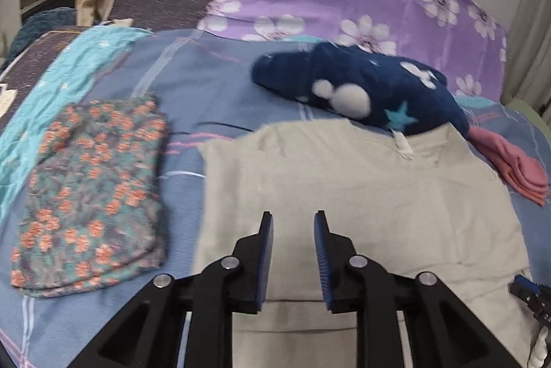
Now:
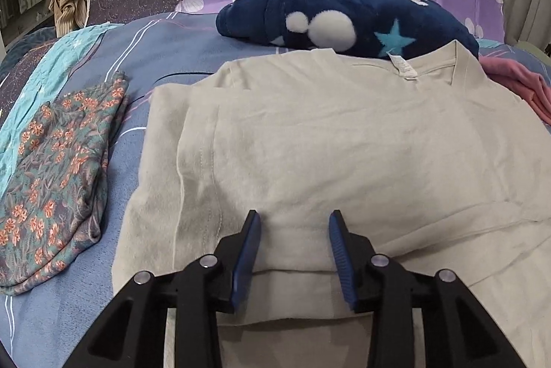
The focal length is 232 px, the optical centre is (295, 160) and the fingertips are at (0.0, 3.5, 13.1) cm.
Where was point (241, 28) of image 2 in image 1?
[274, 83]
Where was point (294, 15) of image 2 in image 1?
[322, 82]
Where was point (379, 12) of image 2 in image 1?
[393, 93]
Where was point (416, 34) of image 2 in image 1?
[419, 116]
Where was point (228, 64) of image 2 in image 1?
[267, 128]
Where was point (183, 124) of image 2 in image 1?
[237, 182]
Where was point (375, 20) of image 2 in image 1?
[387, 99]
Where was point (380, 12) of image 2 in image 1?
[394, 93]
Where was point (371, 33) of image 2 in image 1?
[382, 109]
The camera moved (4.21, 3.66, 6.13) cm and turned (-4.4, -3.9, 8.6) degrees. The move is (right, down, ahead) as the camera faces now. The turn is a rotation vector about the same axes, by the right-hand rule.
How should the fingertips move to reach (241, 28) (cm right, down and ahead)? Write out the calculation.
In image 1: (274, 83)
Lens distortion: too large to triangulate
Estimated depth ≈ 26.5 cm
Right of the camera ≈ -7.2 cm
Down from the camera ≈ -17.5 cm
Offset = (right, down, depth) − fingertips = (-7.2, -17.5, 26.5) − (0.0, 3.5, 13.1) = (-7.2, -21.0, 13.4) cm
Between the fingers? no
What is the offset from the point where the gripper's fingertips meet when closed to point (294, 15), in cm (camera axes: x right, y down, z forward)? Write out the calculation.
In image 1: (322, 82)
Lens distortion: too large to triangulate
Estimated depth ≈ 24.5 cm
Right of the camera ≈ -0.2 cm
Down from the camera ≈ -17.9 cm
Offset = (right, down, depth) − fingertips = (-0.2, -17.9, 24.5) − (0.0, 3.5, 13.1) = (-0.2, -21.4, 11.4) cm
Between the fingers? no
